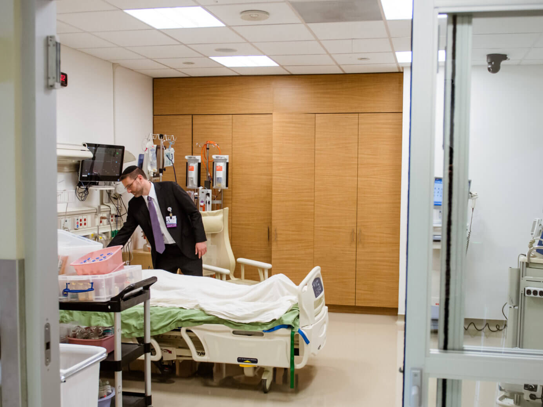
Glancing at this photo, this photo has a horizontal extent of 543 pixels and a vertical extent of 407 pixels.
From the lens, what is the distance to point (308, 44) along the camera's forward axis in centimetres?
482

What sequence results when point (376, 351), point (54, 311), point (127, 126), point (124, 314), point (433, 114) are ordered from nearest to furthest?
point (433, 114), point (54, 311), point (124, 314), point (376, 351), point (127, 126)

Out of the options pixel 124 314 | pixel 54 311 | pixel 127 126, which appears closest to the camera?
pixel 54 311

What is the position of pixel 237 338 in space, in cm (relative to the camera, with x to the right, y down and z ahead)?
(-23, 92, 368)

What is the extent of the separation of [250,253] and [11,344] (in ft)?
15.8

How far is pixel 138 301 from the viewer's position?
3146 mm

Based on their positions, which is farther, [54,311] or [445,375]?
[54,311]

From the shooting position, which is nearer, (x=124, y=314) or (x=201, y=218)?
(x=124, y=314)

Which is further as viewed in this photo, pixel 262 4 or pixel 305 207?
pixel 305 207

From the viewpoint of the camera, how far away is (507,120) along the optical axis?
1496 mm

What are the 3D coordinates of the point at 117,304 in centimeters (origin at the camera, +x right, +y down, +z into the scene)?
(-82, 54, 292)

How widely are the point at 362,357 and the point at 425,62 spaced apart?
142 inches

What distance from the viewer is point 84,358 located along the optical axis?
252cm

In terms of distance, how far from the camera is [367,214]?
6087 millimetres

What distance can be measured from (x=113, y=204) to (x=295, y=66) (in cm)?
241

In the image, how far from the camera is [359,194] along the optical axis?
6109 mm

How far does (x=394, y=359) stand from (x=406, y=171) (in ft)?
7.27

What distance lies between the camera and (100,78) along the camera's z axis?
5.62m

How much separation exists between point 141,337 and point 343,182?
3.24 metres

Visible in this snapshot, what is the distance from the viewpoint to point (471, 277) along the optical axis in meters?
1.47

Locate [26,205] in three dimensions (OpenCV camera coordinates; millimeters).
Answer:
(-744, 8, 1688)

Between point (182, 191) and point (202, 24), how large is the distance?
4.79 feet

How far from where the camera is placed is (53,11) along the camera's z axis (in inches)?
69.9
